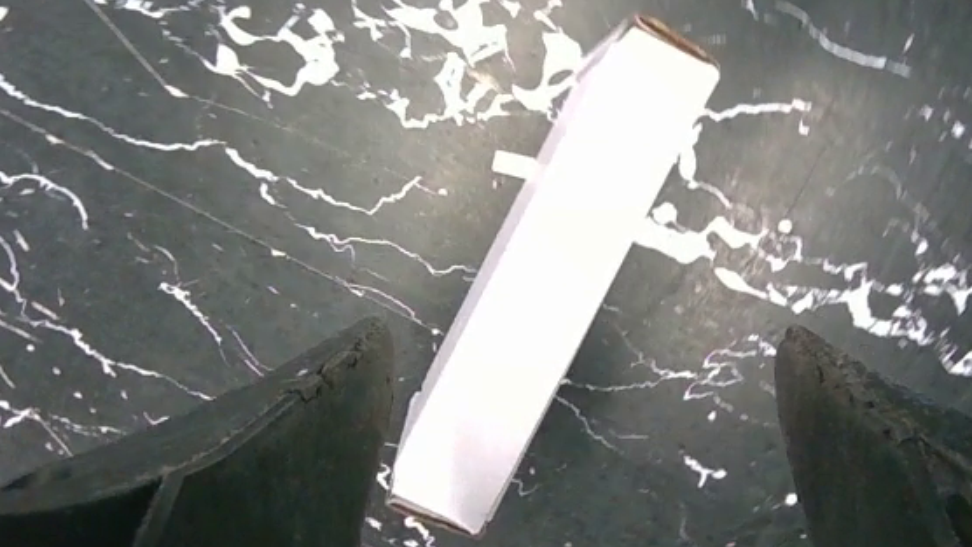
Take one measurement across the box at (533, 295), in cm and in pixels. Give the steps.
True size: about 13.0 cm
Edge pixels: (418, 516), (672, 32)
Size in the image = sqrt((672 - 418)^2 + (516 - 32)^2) = 547 px
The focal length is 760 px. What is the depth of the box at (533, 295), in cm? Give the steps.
Distance = focal length * true size / size in the image = 760 * 13.0 / 547 = 18.1 cm
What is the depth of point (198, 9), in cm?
24.9
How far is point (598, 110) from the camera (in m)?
0.178
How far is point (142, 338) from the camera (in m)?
0.251
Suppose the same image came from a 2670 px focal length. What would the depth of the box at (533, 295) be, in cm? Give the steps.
Distance = focal length * true size / size in the image = 2670 * 13.0 / 547 = 63.5 cm
